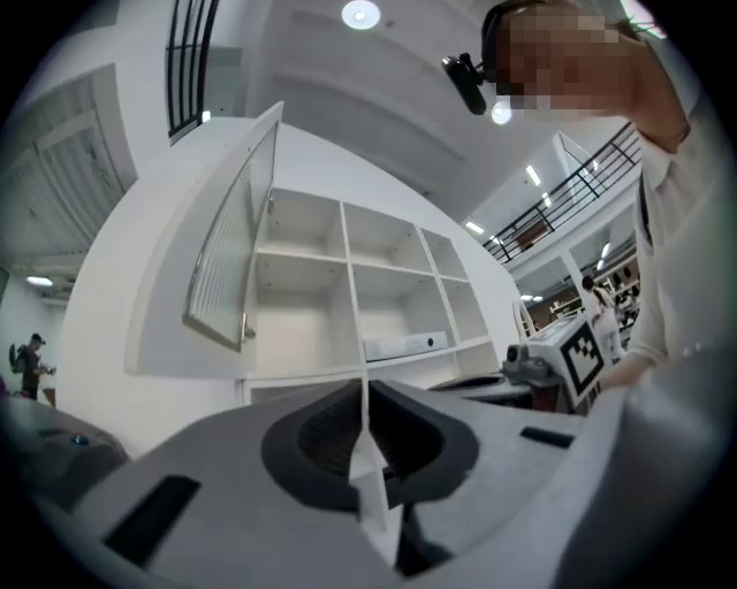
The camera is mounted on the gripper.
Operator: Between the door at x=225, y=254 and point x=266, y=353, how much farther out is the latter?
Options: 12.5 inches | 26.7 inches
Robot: 12.5 inches
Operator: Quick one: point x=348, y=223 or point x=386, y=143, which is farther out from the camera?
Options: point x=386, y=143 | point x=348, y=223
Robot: point x=386, y=143
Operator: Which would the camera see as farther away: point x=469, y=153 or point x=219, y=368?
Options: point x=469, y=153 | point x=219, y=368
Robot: point x=469, y=153
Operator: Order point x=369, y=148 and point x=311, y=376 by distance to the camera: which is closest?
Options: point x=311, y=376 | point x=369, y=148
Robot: point x=311, y=376
